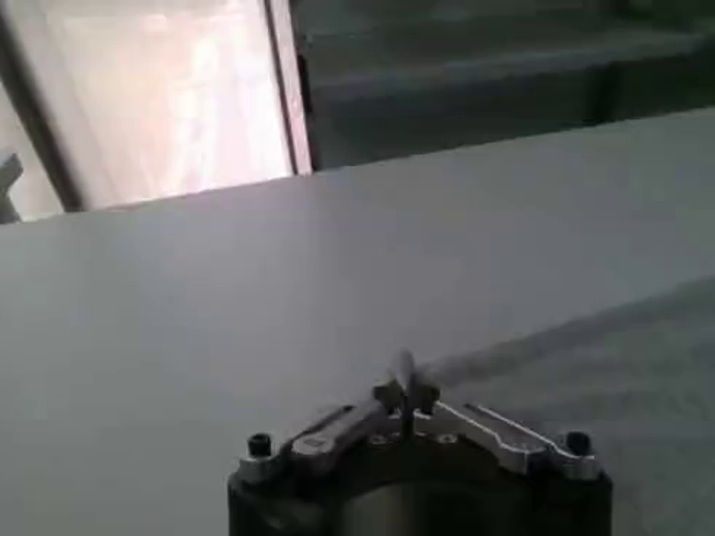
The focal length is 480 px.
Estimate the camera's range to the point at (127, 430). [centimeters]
22.3 cm
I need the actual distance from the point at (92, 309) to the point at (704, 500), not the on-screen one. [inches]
12.8 in
